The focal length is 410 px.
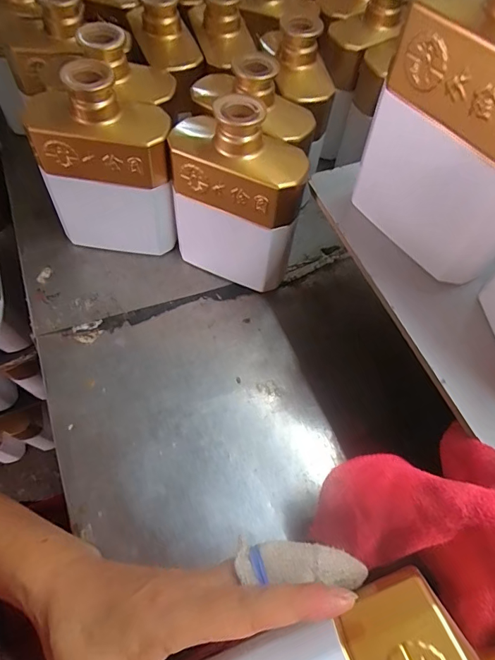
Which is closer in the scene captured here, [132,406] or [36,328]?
[132,406]

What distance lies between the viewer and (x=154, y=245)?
424 mm

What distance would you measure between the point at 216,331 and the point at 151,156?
16.2 centimetres

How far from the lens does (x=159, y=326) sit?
39.0 centimetres

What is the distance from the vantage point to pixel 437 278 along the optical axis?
280 millimetres

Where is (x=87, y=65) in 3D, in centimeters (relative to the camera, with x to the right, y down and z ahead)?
(-12.4, -20.5, 31.9)

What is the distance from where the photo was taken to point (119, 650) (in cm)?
18.6

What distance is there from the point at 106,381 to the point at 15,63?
1.045 ft

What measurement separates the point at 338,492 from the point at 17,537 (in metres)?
0.193

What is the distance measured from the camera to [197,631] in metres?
0.181

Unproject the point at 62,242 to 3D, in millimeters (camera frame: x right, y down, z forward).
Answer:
(-194, -92, 432)

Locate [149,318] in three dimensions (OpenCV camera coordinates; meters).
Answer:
(-0.094, -0.011, 0.394)

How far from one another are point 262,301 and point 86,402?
18.7cm

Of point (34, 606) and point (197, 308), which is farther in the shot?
point (197, 308)

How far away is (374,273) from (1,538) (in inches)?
11.26

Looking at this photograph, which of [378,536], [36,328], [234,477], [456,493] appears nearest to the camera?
[456,493]

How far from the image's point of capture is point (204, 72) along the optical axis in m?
0.373

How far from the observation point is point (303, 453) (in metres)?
0.334

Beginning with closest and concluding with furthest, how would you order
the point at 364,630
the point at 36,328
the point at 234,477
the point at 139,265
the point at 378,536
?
the point at 364,630 → the point at 378,536 → the point at 234,477 → the point at 36,328 → the point at 139,265

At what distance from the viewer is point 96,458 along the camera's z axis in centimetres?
32.4

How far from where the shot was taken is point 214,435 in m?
0.337

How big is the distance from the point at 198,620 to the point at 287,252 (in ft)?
0.942
